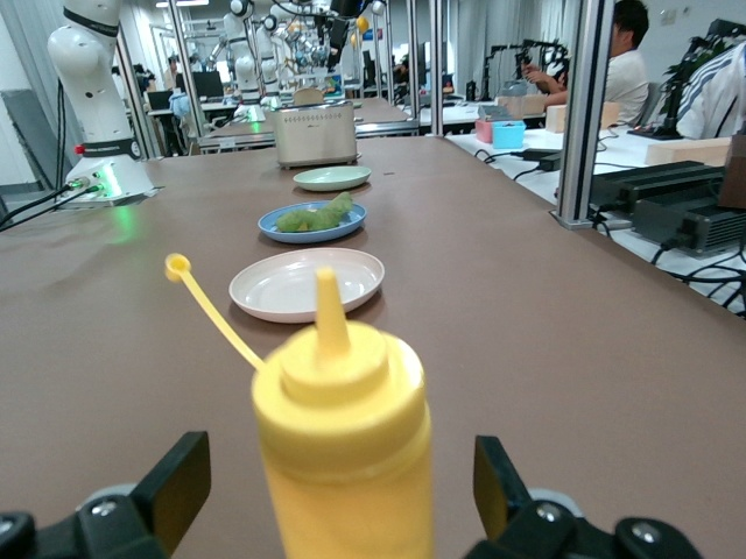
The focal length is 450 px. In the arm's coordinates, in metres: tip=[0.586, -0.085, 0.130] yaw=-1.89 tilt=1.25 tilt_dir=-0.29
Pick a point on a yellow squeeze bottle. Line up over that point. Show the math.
Yellow squeeze bottle: at (340, 404)
Where the gripper would land: (346, 445)
Offset right in the picture ≈ 0.003 m
Offset up in the picture ≈ -0.013 m, ignoring height (the point only appears above the landing spot because of the viewpoint)
Picture right, in the arm's axes = (cos(yaw), sin(yaw)) = (cos(-1.89), sin(-1.89)) = (-0.314, -0.949)
Picture up, in the arm's axes = (-sin(yaw), cos(yaw)) = (0.949, -0.314)
Move = offset right · picture right + offset up · picture up = 0.003 · (-0.314, -0.949) + (-0.013) · (0.949, -0.314) = (-0.013, 0.001) m
Target = tip + move = (0.586, -0.085) + (-0.013, 0.001) = (0.573, -0.084) m
Length of the move = √((-0.013)² + 0.001²) = 0.013 m
Lined up already (within 0.02 m)? 0.013 < 0.02, so yes
